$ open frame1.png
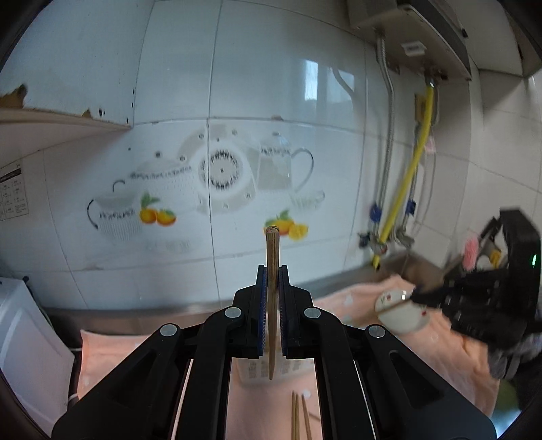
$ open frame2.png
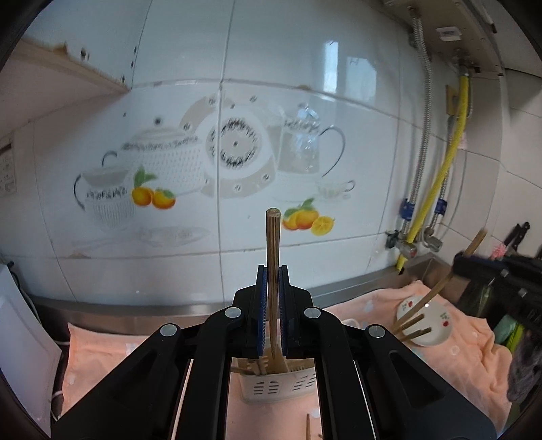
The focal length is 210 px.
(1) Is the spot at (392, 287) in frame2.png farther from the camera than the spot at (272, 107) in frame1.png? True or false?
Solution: true
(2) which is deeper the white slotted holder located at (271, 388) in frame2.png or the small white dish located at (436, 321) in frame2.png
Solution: the small white dish
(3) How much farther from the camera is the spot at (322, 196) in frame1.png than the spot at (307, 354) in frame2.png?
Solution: 0.355 metres
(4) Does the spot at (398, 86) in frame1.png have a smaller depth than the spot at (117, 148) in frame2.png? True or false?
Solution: false
